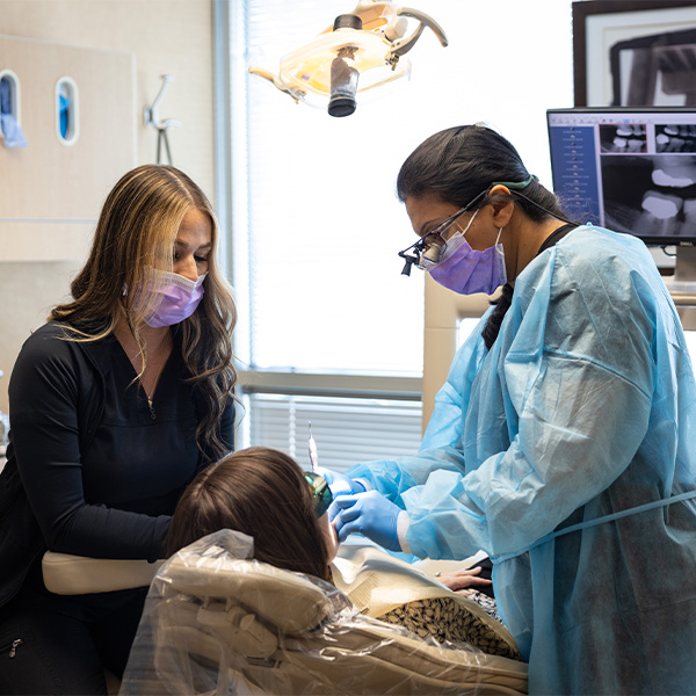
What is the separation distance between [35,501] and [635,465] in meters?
1.00

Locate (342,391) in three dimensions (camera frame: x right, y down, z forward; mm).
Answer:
(-22, 182, 3186)

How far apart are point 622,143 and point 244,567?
57.7 inches

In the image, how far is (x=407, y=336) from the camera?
3047mm

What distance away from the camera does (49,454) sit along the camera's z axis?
134 centimetres

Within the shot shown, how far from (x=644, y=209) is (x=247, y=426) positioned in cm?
205

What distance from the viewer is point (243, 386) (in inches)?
133

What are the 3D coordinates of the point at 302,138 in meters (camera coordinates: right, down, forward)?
(-0.19, -0.86, 3.15)

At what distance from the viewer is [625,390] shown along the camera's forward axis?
1016 mm

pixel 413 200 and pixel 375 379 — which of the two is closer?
pixel 413 200

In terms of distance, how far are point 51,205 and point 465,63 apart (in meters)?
1.58

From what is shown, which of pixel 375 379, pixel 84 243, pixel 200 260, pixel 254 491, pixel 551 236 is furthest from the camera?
pixel 375 379

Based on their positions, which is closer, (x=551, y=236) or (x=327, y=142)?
(x=551, y=236)

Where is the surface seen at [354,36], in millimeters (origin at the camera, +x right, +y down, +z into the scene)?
(11, -534, 1308)

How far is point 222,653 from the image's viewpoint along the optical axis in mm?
934

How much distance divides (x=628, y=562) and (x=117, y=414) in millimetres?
926

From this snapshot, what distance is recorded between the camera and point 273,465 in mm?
1077

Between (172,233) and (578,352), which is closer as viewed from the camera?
(578,352)

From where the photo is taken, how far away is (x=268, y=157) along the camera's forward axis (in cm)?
323

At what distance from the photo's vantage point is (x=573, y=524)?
110cm

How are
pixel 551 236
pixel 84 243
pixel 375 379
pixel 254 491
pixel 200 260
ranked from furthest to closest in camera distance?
1. pixel 375 379
2. pixel 84 243
3. pixel 200 260
4. pixel 551 236
5. pixel 254 491

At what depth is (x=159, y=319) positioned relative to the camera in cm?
150

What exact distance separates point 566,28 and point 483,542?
7.38 feet
